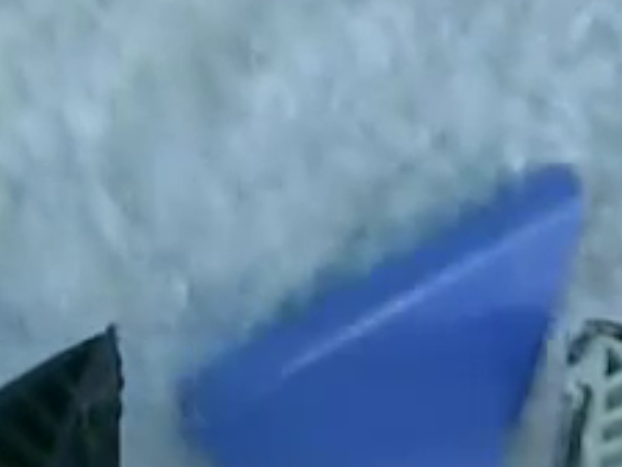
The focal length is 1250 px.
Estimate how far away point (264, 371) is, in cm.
12.5
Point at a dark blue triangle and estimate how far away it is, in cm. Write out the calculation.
Pixel: (388, 399)
Endpoints: (229, 350), (507, 443)
Size in the image = sqrt((507 - 229)**2 + (443 - 350)**2) = 293 px
True size ~ 2.9 cm
Distance = focal length * true size / size in the image = 1250 * 2.9 / 293 = 12.4 cm
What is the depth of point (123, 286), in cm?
13.0
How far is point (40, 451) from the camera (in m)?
0.109
